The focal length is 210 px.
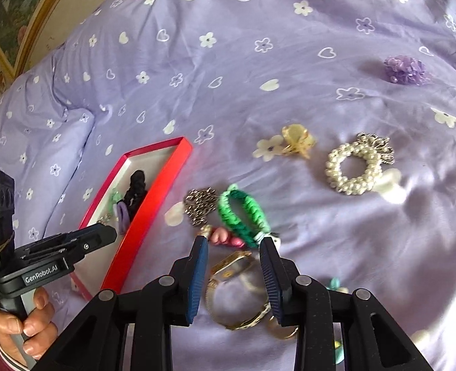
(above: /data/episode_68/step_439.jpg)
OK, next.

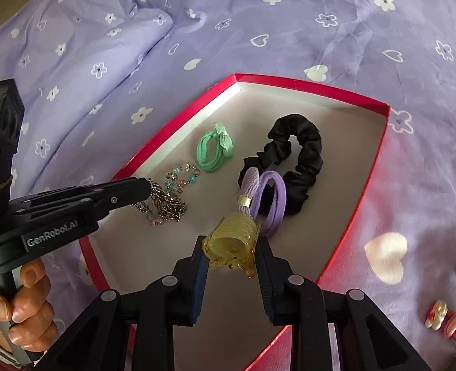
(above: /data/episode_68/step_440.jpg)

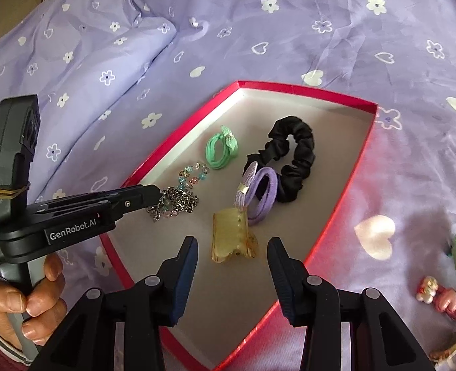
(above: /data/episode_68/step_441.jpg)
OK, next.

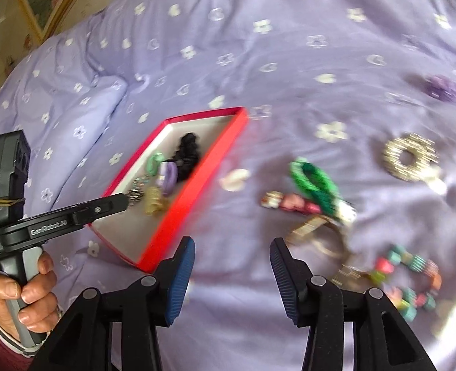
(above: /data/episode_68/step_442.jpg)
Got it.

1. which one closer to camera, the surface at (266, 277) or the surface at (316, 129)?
Looking at the surface at (266, 277) and the surface at (316, 129), the camera sits closer to the surface at (266, 277).
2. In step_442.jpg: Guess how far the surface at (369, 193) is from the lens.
By my estimate, the surface at (369, 193) is 16.8cm from the camera.
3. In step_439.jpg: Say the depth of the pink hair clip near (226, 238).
The pink hair clip near (226, 238) is at a depth of 18.8cm.
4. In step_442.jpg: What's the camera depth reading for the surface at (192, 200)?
The camera's distance to the surface at (192, 200) comes out to 25.5cm.
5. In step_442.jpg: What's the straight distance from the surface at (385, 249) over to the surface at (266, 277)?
The surface at (385, 249) and the surface at (266, 277) sit about 10.8cm from each other.
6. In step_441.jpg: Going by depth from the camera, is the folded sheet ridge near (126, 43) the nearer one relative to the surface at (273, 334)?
No
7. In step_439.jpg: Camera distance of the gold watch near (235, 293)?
The gold watch near (235, 293) lies at roughly 15.5cm from the camera.
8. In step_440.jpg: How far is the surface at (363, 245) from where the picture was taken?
The camera is separated from the surface at (363, 245) by 11.3cm.
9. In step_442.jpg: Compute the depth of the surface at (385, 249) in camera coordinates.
The picture puts the surface at (385, 249) at a depth of 13.0cm.
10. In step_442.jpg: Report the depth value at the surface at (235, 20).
In camera coordinates, the surface at (235, 20) has a depth of 41.7cm.
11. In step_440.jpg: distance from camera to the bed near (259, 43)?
In camera coordinates, the bed near (259, 43) has a depth of 31.8cm.
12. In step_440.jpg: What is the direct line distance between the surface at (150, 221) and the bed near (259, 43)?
The distance separating the surface at (150, 221) and the bed near (259, 43) is roughly 35.7cm.
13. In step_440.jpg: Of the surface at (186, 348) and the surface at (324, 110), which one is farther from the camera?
Comparing the surface at (186, 348) and the surface at (324, 110), the more distant object is the surface at (324, 110).
